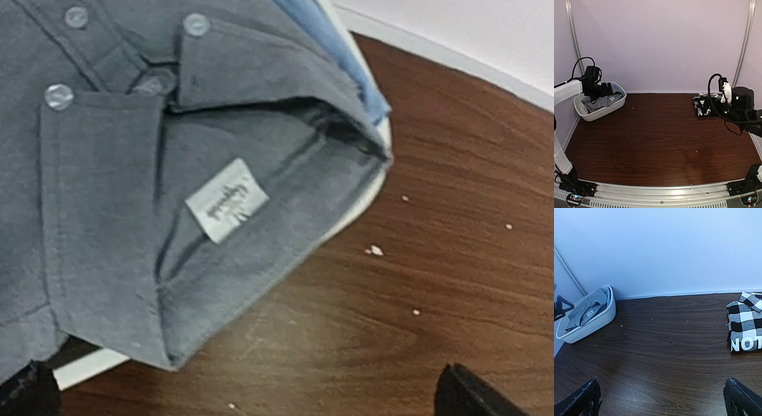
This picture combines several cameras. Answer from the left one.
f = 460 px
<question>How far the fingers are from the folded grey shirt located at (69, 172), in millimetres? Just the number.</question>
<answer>121</answer>
